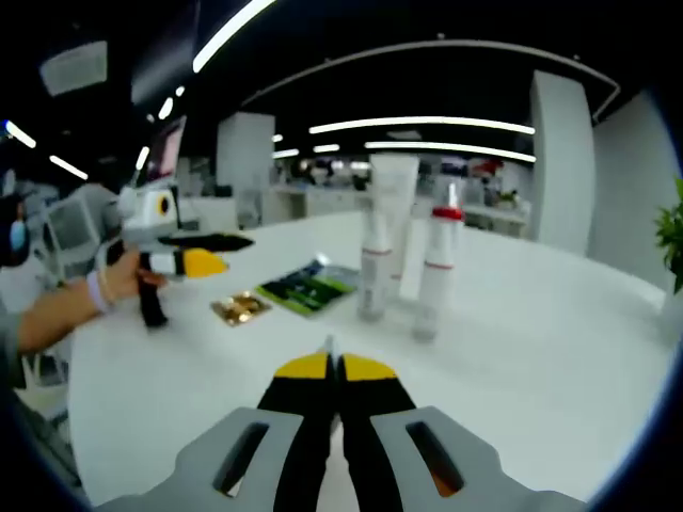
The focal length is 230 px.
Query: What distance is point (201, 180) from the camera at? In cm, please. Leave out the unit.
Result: 381.2
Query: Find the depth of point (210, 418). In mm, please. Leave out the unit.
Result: 116
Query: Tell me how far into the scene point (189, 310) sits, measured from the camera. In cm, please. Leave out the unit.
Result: 24.9
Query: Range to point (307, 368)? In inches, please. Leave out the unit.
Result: 3.6
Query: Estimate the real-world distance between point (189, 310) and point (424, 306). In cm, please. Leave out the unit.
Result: 28.8
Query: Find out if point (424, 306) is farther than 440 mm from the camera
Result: nope
